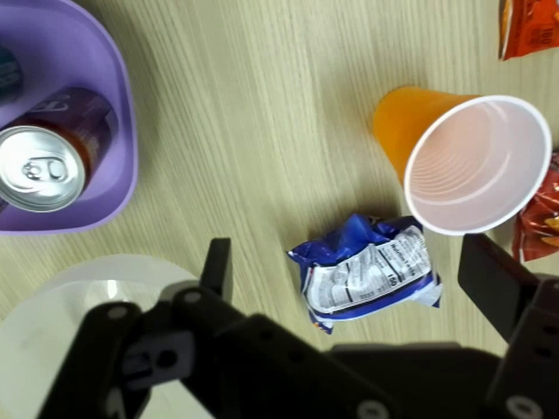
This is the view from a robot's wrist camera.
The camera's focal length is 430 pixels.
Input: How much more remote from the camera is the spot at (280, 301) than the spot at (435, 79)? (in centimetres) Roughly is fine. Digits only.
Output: 8
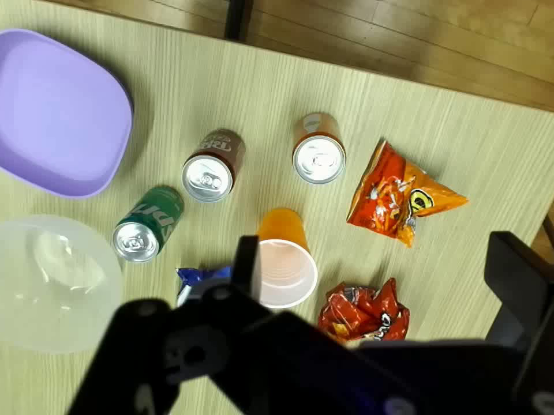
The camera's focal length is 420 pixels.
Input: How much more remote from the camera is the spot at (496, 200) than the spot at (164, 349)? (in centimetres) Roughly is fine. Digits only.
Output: 44
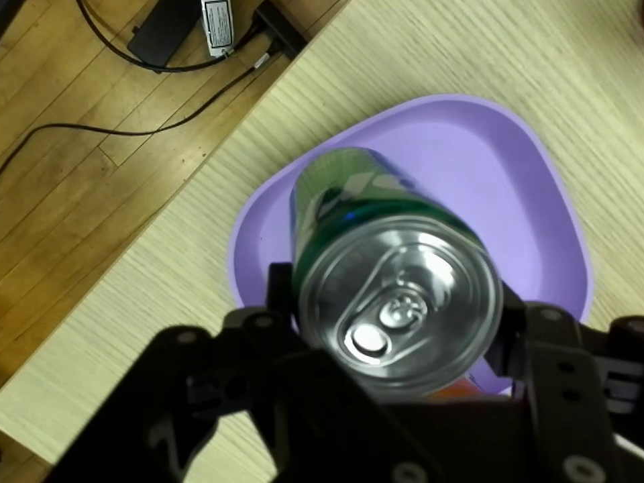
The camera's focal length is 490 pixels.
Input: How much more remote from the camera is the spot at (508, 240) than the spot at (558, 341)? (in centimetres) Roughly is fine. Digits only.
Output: 19
